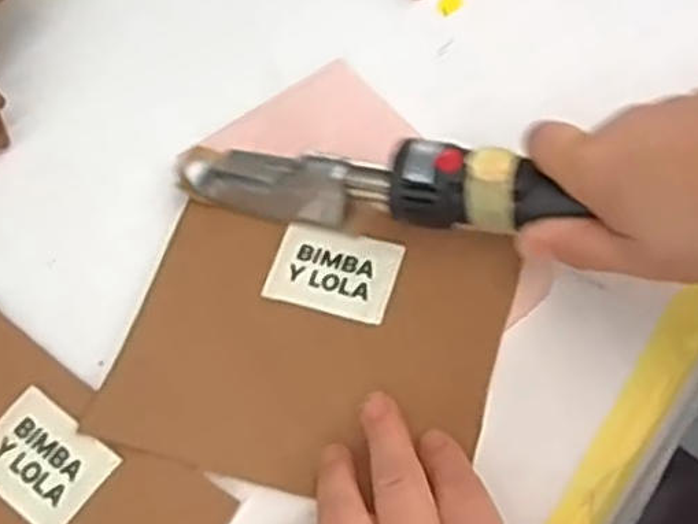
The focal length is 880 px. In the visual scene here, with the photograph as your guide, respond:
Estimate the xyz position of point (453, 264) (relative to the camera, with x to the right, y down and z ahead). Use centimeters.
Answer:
(4.9, 0.1, 40.2)

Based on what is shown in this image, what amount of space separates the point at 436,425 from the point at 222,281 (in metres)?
0.12

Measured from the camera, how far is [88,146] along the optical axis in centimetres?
48.9

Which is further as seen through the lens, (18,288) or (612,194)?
(18,288)

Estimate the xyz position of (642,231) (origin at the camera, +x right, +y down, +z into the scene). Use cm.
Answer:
(10.9, -1.2, 31.4)

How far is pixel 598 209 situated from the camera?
12.99 inches

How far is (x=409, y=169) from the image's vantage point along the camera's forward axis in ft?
1.23

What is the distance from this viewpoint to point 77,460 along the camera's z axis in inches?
15.68

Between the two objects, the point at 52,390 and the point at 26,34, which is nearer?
the point at 52,390

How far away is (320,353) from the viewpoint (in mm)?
400

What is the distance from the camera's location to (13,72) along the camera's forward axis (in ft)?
1.69

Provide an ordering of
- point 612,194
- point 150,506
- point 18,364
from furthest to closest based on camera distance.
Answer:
point 18,364 > point 150,506 > point 612,194

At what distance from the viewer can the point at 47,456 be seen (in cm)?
40.0

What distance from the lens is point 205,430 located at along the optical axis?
39.4 cm

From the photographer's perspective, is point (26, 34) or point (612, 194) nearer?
point (612, 194)

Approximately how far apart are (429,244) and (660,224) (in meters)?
0.13

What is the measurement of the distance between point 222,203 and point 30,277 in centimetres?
10.1

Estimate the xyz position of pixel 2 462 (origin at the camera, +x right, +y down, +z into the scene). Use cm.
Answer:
(-14.7, 8.6, 40.2)

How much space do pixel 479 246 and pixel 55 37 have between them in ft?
0.94

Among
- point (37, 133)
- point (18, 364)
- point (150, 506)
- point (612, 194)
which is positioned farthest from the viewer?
point (37, 133)

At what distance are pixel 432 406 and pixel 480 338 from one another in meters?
0.04

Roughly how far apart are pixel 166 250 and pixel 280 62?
0.408 ft

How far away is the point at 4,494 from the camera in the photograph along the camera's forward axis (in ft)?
1.30
